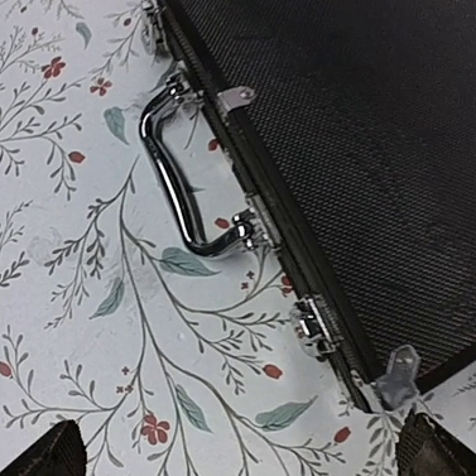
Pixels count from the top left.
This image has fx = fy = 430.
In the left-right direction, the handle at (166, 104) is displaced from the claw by 4.4 centimeters to the left.
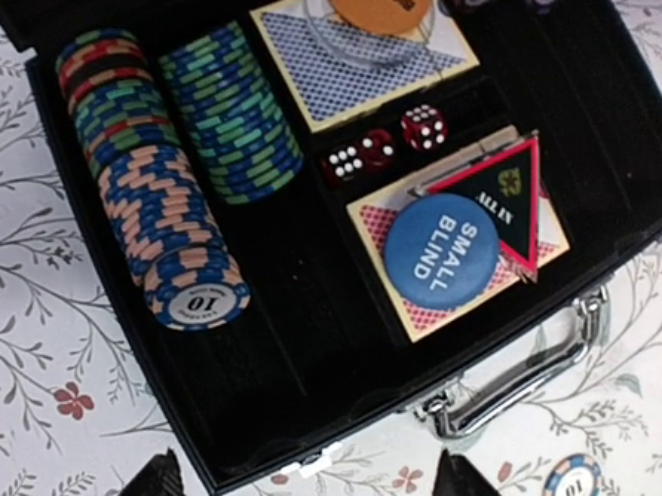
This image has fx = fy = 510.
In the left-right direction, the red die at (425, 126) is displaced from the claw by 5.1 centimeters to the right.
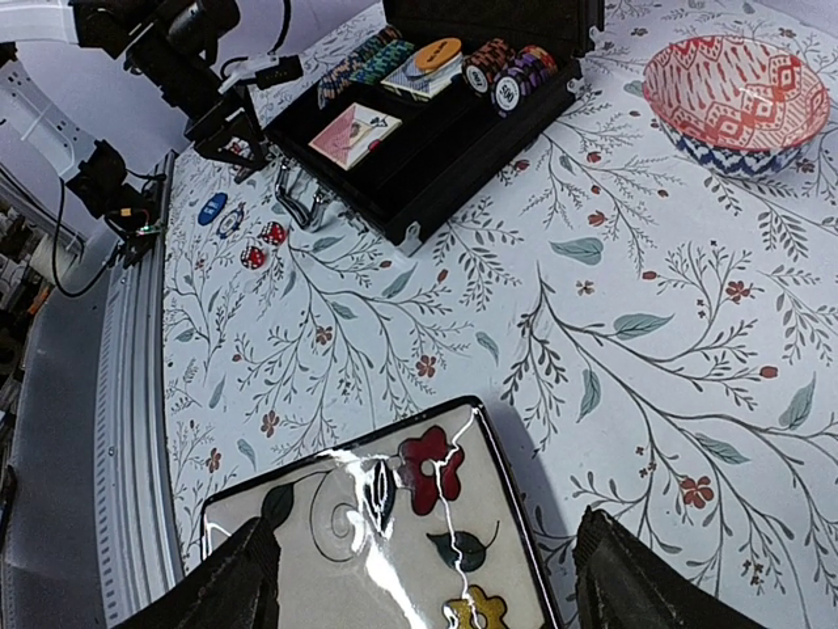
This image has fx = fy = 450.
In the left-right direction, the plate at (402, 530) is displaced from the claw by 1.1 centimeters to the left.
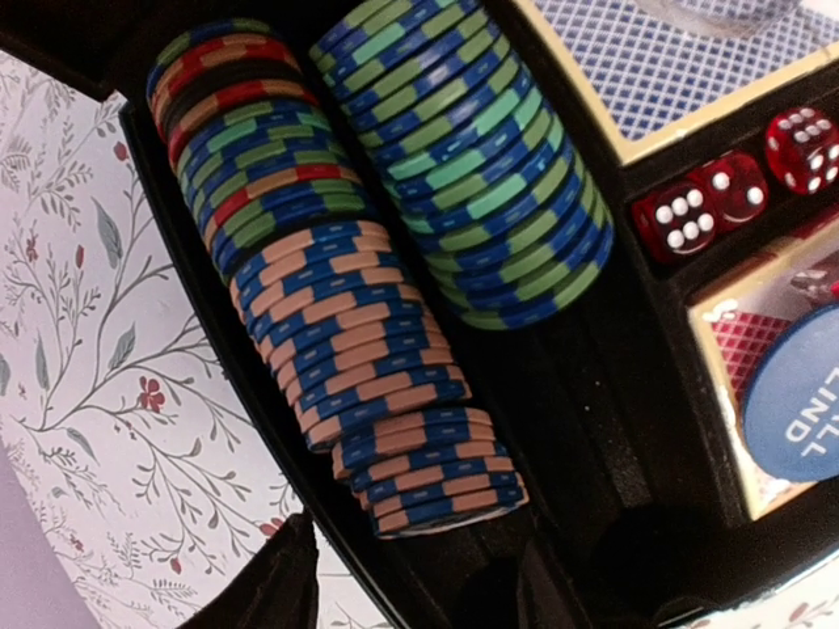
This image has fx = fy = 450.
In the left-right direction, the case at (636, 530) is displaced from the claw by 6.3 centimeters to the right.
